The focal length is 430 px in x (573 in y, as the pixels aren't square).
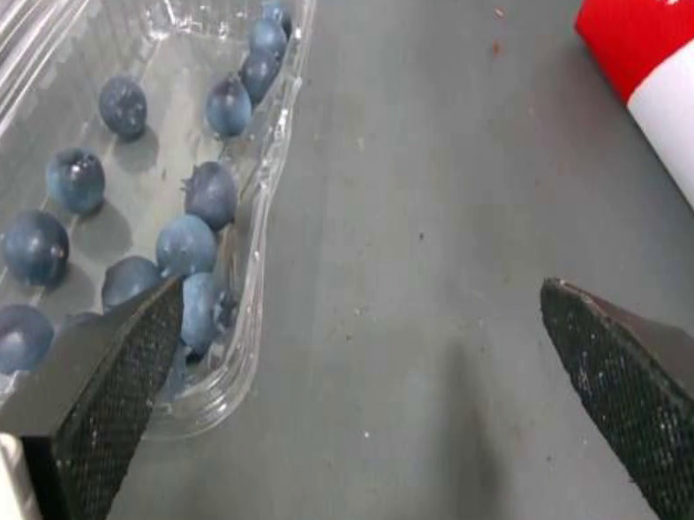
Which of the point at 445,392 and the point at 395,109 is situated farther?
the point at 395,109

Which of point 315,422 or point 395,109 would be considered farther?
point 395,109

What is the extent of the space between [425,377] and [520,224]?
7.9 cm

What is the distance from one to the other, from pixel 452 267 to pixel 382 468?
72mm

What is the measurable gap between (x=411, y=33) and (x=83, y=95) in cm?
18.9

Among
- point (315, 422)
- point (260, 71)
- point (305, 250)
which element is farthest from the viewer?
point (260, 71)

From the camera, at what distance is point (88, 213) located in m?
0.17

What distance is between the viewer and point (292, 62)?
240 millimetres

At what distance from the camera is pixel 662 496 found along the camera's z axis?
0.269 feet

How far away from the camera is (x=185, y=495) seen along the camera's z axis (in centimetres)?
12.0

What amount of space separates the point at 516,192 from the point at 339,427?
12.5cm

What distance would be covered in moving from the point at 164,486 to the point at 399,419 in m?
0.07

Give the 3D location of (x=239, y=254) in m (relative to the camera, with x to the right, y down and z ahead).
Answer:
(-0.042, -0.002, 0.168)

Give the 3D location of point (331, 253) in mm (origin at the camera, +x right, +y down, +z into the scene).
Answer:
(-6, -2, 173)

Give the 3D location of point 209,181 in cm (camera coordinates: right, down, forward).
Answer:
(-4.9, -2.1, 15.0)

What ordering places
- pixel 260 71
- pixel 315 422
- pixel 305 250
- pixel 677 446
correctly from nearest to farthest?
1. pixel 677 446
2. pixel 315 422
3. pixel 305 250
4. pixel 260 71

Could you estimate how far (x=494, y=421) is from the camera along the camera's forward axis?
5.67 inches

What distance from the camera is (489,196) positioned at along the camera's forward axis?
0.20 metres

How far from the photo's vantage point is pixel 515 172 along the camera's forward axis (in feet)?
0.70

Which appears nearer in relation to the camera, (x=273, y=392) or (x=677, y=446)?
(x=677, y=446)

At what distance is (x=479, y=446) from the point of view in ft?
0.46

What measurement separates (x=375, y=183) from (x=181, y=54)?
12.5 centimetres

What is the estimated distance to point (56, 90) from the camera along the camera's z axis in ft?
0.68
